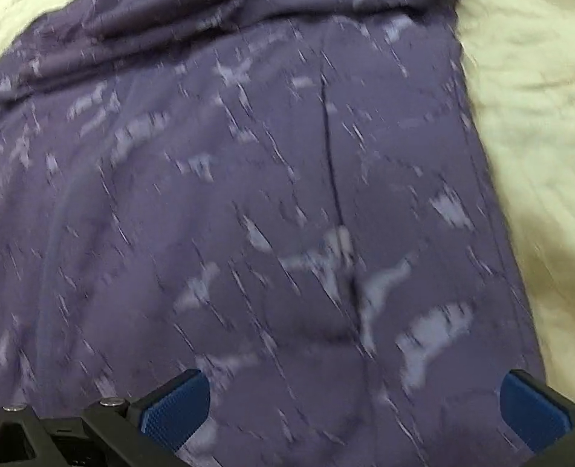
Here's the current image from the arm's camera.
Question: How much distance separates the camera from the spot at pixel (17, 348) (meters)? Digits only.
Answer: 0.212

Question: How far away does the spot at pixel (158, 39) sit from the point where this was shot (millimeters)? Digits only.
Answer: 322

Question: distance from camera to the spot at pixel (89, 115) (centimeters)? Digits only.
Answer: 30.1

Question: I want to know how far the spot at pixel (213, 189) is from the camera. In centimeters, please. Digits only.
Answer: 22.0

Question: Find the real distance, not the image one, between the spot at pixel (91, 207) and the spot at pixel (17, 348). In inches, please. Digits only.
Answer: 3.5

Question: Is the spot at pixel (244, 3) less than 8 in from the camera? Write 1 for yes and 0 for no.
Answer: 0

